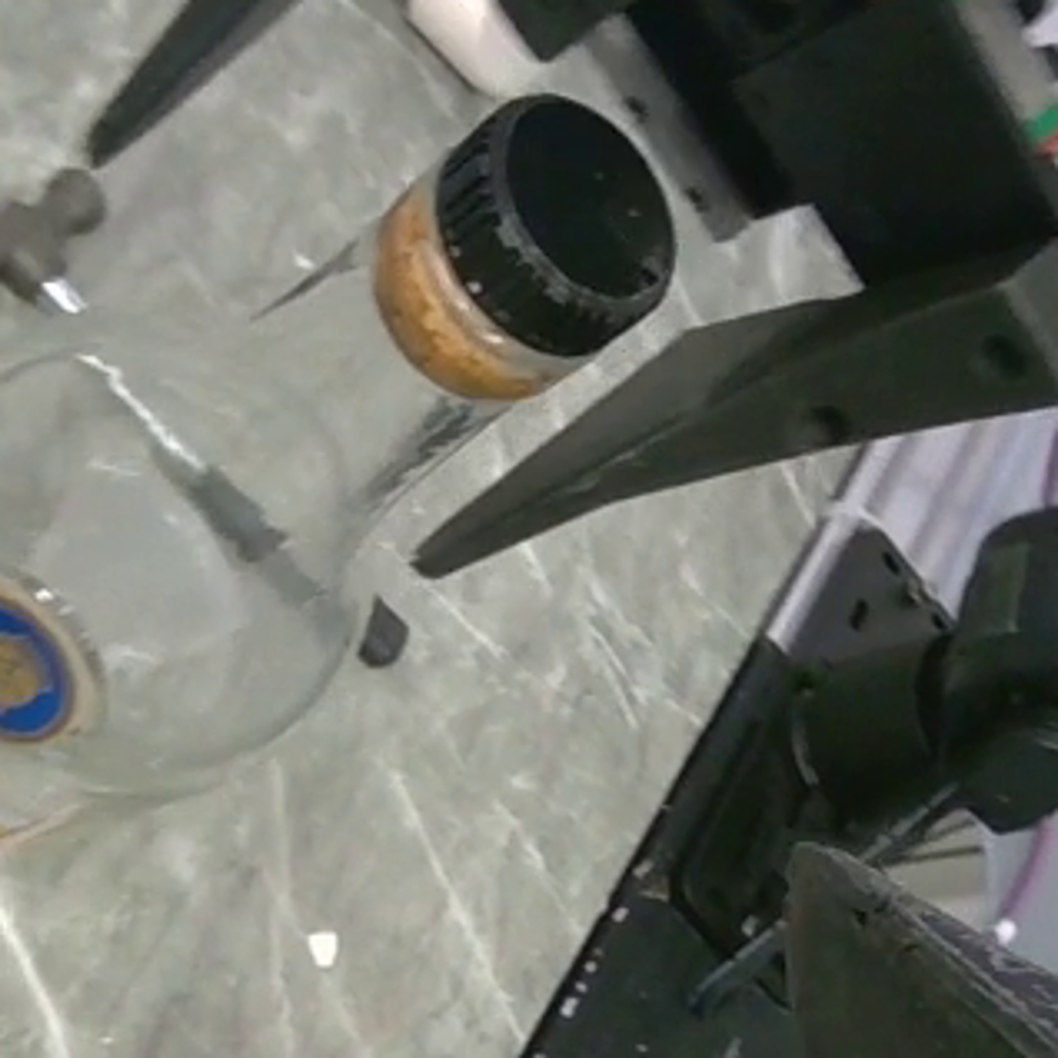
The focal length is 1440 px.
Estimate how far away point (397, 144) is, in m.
0.497
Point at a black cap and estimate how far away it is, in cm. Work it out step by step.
Location: (557, 231)
Edge pixels: (468, 137), (647, 316)
Apparent size = sqrt((647 - 468)^2 + (316 - 137)^2) = 253 px
Actual size ≈ 2.8 cm
Distance from the camera = focal length * actual size / apparent size = 1440 * 2.8 / 253 = 15.9 cm
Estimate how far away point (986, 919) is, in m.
0.572
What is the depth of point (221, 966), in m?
0.390
